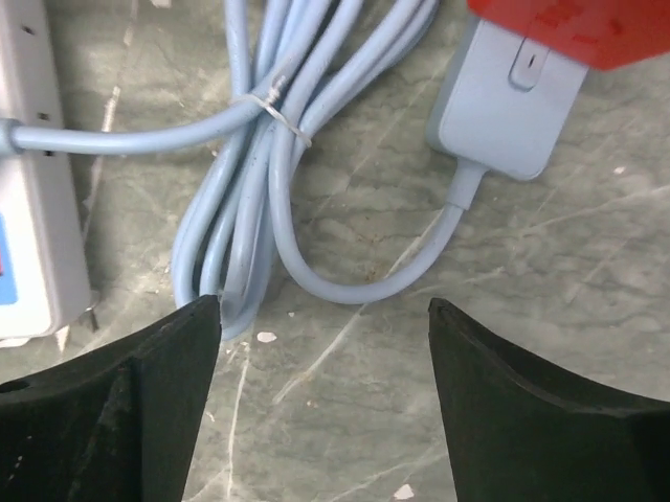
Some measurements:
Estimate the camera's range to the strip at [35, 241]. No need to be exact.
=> roughly 16 centimetres
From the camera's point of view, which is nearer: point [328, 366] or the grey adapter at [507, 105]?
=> the grey adapter at [507, 105]
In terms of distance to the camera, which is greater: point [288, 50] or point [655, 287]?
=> point [655, 287]
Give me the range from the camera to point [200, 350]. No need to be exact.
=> roughly 13 centimetres
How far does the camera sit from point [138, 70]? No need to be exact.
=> roughly 18 centimetres
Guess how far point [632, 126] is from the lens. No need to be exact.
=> roughly 19 centimetres
